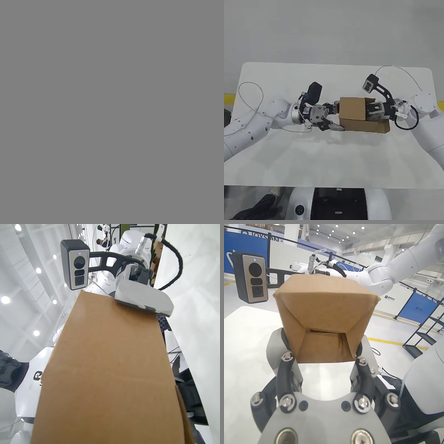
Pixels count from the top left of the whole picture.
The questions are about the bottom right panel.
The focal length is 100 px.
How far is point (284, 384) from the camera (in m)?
0.069
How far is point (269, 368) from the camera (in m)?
0.304
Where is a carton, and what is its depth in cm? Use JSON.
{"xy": [325, 307], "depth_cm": 7.6}
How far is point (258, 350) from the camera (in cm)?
34.1
